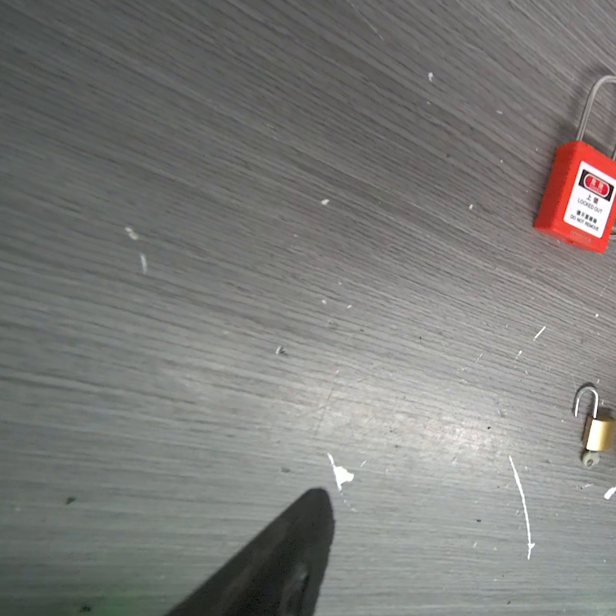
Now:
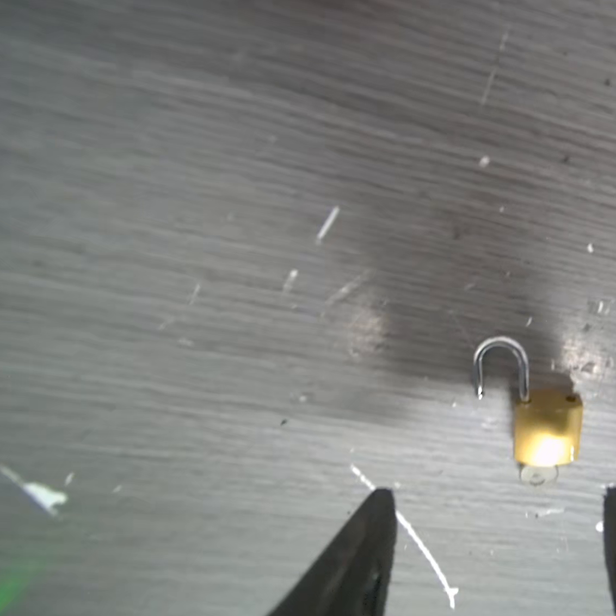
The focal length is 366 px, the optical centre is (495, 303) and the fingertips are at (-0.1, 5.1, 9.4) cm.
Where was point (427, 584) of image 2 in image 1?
[520, 540]
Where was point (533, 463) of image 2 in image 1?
[590, 449]
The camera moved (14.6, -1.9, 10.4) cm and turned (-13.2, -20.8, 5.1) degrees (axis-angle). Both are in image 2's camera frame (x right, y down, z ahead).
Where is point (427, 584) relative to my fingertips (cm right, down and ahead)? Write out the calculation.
Same point in image 1: (520, 540)
Lens distortion: small
Corrected for the turn = (520, 540) rotated by (13.2, 20.8, -5.1) degrees = (670, 442)
Shift in x = 670 - 427 = 243 px
Pixels from centre = 670 - 495 = 175 px
Depth = (focal length * move right - pixels from centre * move ahead) / shift = (366 * 14.6 - 175 * 10.4) / 243 = (5343.6 - 1820) / 243 = 3523.6 / 243 = 14.5 cm
Right of the camera: about -2.7 cm
Down from the camera: about 10.5 cm
Offset = (right, down, depth) - fingertips = (-2.7, 10.5, 14.5) - (-0.1, 5.1, 9.4) = (-2.6, 5.4, 5.1) cm
Between the fingers? no
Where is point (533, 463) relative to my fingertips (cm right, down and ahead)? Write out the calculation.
Same point in image 1: (590, 449)
Lens distortion: small
Corrected for the turn = (590, 449) rotated by (13.2, 20.8, -5.1) degrees = (753, 359)
Shift in x = 753 - 533 = 220 px
Pixels from centre = 753 - 495 = 258 px
Depth = (focal length * move right - pixels from centre * move ahead) / shift = (366 * 14.6 - 258 * 10.4) / 220 = (5343.6 - 2683.2) / 220 = 2660.4 / 220 = 12.1 cm
Right of the camera: about 1.3 cm
Down from the camera: about 5.0 cm
Offset = (right, down, depth) - fingertips = (1.3, 5.0, 12.1) - (-0.1, 5.1, 9.4) = (1.4, -0.1, 2.7) cm
Between the fingers? no
